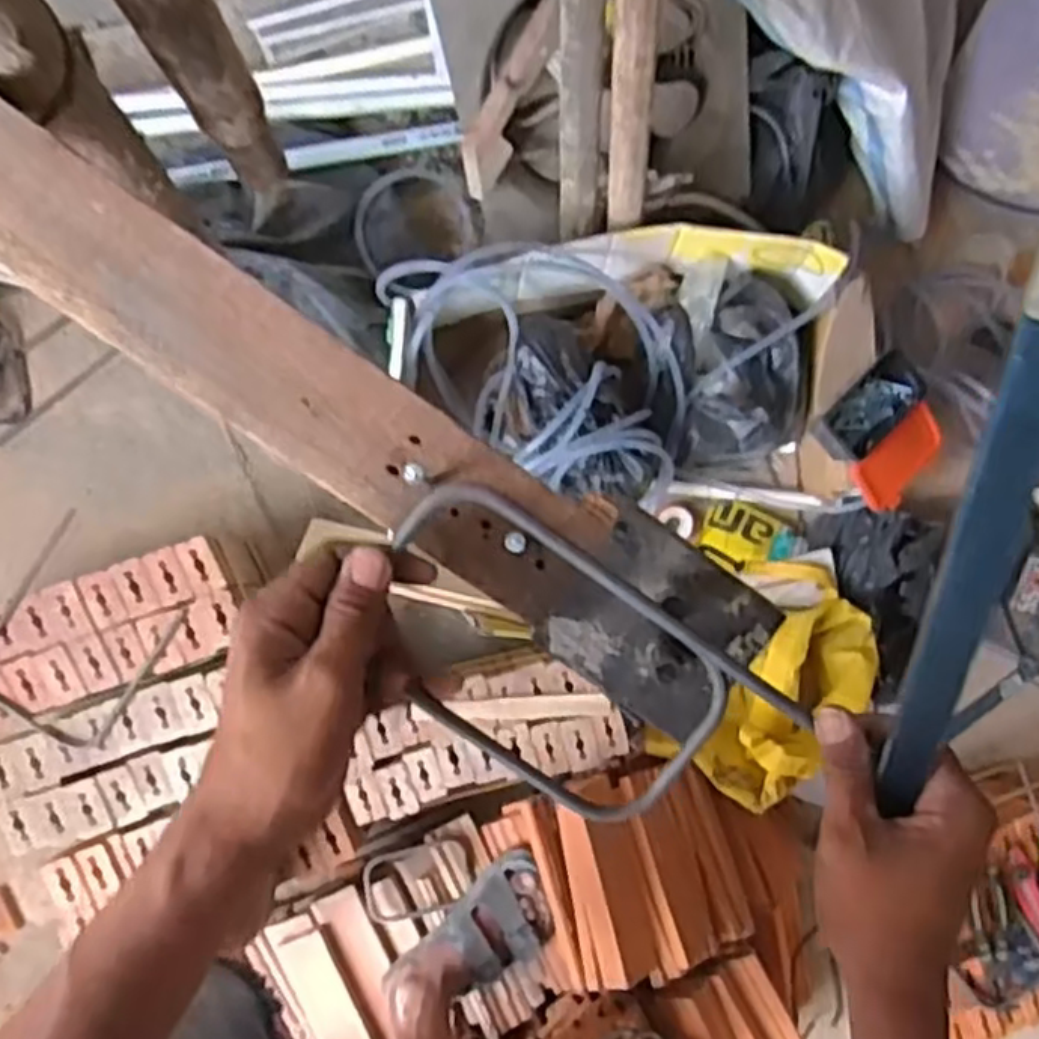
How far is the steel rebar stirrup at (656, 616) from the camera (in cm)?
42.5
